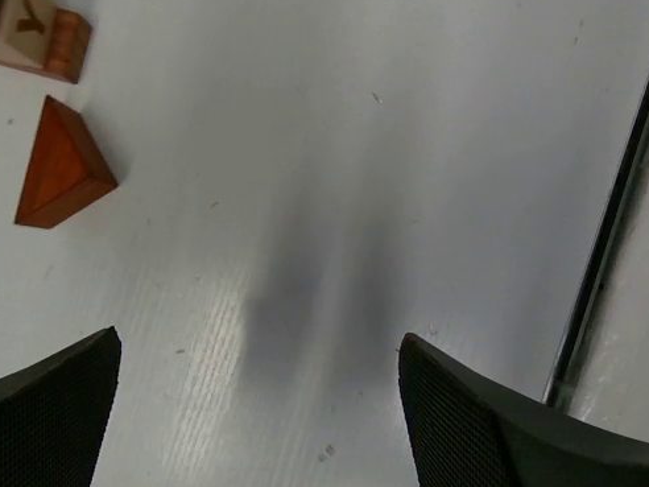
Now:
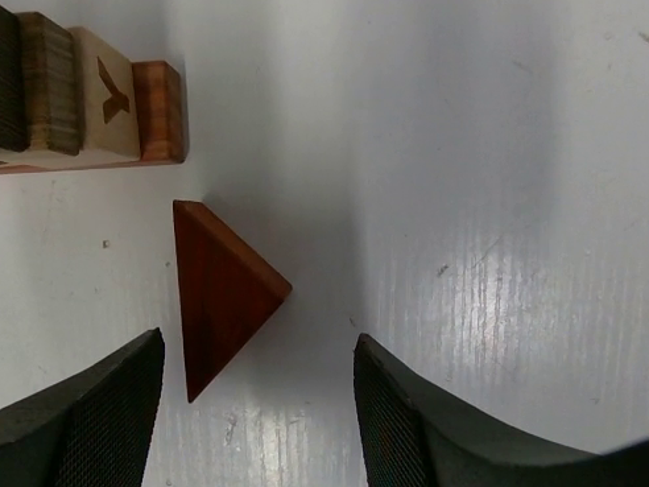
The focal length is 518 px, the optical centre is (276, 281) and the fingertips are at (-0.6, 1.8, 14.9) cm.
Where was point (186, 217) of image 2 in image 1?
[52, 109]
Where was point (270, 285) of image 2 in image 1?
[90, 164]
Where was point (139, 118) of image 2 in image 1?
[50, 43]
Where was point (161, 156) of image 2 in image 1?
[59, 72]
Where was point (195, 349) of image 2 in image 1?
[30, 192]
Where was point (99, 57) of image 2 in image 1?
out of view
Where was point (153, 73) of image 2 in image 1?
[69, 18]
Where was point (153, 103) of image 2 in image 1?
[62, 37]
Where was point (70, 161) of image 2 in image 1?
out of view
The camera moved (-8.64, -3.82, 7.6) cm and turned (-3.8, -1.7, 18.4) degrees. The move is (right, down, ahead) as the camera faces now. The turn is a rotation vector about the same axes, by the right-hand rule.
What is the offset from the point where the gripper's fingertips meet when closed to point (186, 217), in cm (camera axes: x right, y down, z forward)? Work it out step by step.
Match in image 1: (52, 109)
Lens distortion: small
Corrected for the turn = (52, 109) rotated by (3.8, 1.7, -18.4) degrees = (17, 152)
Parallax in x = 17 - 186 = -169 px
Pixels from centre = 17 - 276 = -259 px
Depth = (focal length * move right - pixels from centre * move ahead) / parallax = (518 * (-8.64) - (-259) * 7.6) / (-169) = (-4475.52 - (-1968.4)) / (-169) = -2507.12 / (-169) = 14.8 cm
Right of the camera = (x - centre x) * depth / focal length = (186 - 276) * 14.8 / 518 = -2.6 cm
Down from the camera = (y - centre y) * depth / focal length = (217 - 281) * 14.8 / 518 = -1.8 cm
From the fingertips = (right, down, depth) - fingertips = (-2.6, -1.8, 14.8) - (-0.6, 1.8, 14.9) = (-2.0, -3.6, -0.1) cm
Between the fingers? no
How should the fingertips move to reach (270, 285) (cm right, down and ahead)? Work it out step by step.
Match in image 1: (90, 164)
Lens distortion: small
Corrected for the turn = (90, 164) rotated by (3.8, 1.7, -18.4) degrees = (72, 192)
Parallax in x = 72 - 270 = -198 px
Pixels from centre = 72 - 276 = -204 px
Depth = (focal length * move right - pixels from centre * move ahead) / parallax = (518 * (-8.64) - (-204) * 7.6) / (-198) = (-4475.52 - (-1550.4)) / (-198) = -2925.12 / (-198) = 14.8 cm
Right of the camera = (x - centre x) * depth / focal length = (270 - 276) * 14.8 / 518 = -0.2 cm
Down from the camera = (y - centre y) * depth / focal length = (285 - 281) * 14.8 / 518 = 0.1 cm
From the fingertips = (right, down, depth) - fingertips = (-0.2, 0.1, 14.8) - (-0.6, 1.8, 14.9) = (0.4, -1.7, -0.1) cm
Between the fingers? maybe
